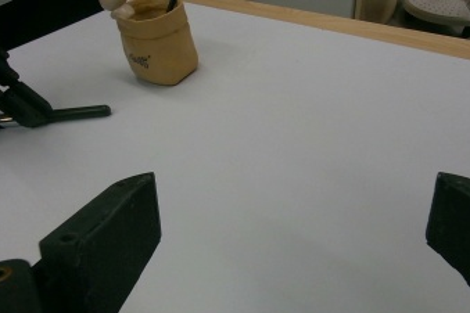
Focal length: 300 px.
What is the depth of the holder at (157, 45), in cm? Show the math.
Physical size ≈ 7.7 cm
Edge pixels: (123, 49), (190, 30)
Apparent size = √((190 - 123)² + (49 - 30)²) = 70 px
Depth = focal length · physical size / apparent size = 300 · 7.7 / 70 = 33.0 cm
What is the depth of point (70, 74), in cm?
39.7
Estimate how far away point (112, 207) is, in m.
0.071
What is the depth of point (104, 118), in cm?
32.2
